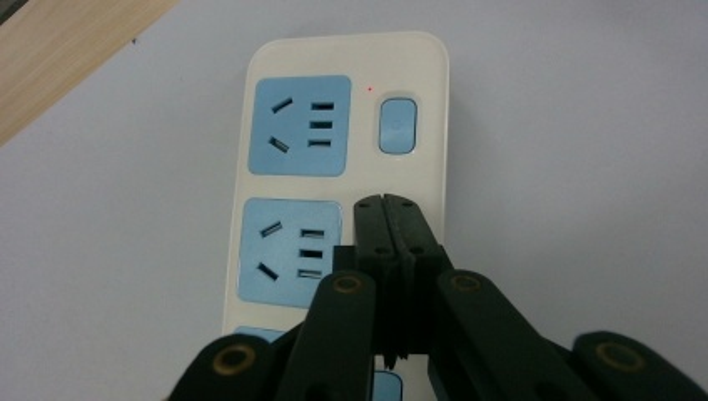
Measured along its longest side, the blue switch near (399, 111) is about 0.7 inches.
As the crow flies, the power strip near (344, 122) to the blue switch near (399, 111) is 0.7 inches.
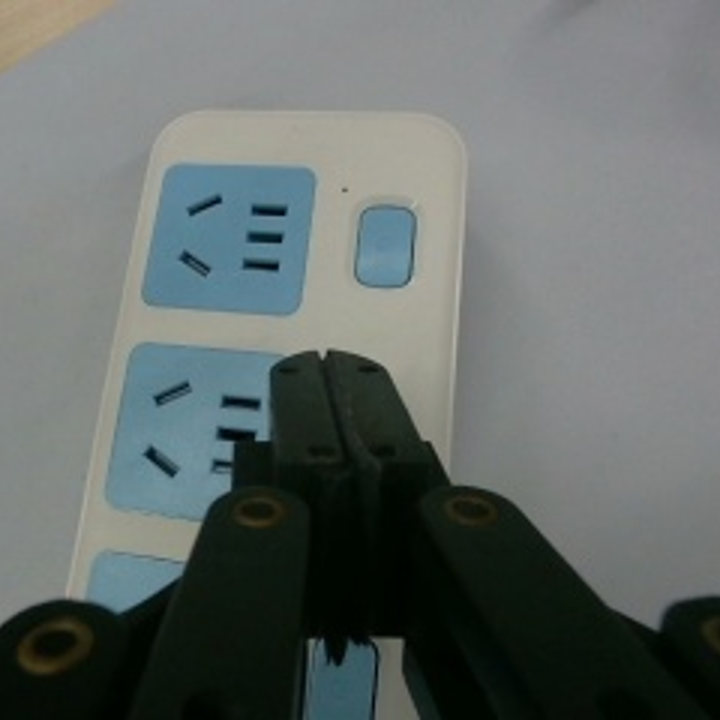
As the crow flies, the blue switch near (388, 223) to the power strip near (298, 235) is 0.7 inches.
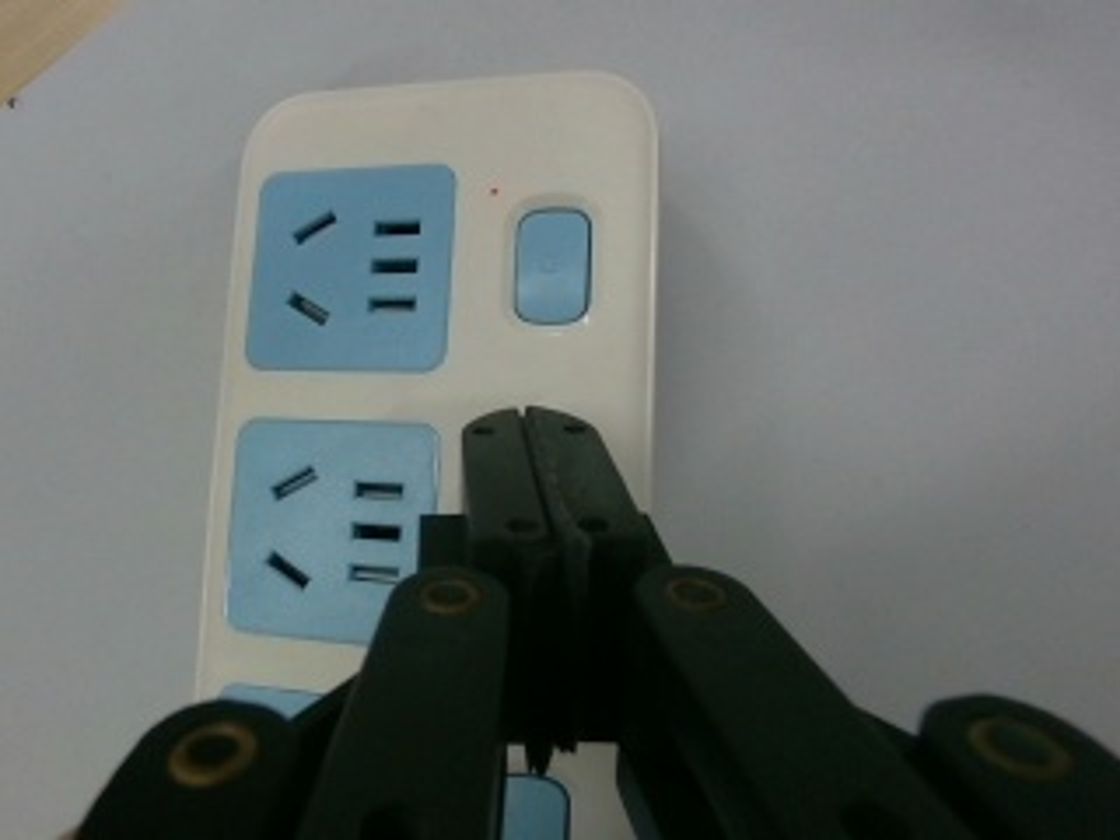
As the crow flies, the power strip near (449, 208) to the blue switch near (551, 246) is 0.7 inches.
